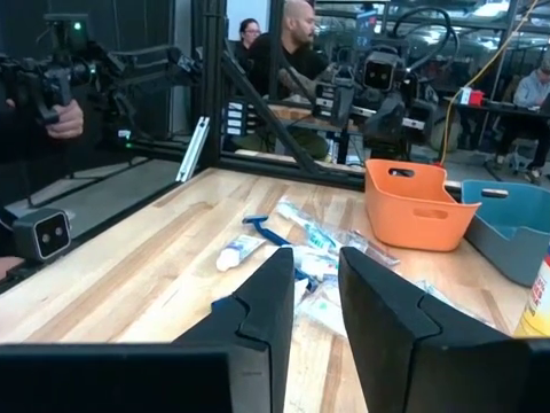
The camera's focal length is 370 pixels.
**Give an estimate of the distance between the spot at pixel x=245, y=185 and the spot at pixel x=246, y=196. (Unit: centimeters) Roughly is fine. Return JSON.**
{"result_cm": 6}

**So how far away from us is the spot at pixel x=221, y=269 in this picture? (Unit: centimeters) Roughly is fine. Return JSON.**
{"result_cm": 43}

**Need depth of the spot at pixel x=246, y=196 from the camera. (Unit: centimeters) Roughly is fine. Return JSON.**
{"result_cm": 66}

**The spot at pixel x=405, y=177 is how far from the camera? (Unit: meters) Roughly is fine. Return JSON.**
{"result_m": 0.66}

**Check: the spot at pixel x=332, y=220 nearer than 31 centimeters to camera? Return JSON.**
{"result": false}

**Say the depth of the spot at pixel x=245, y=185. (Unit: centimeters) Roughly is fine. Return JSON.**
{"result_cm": 72}

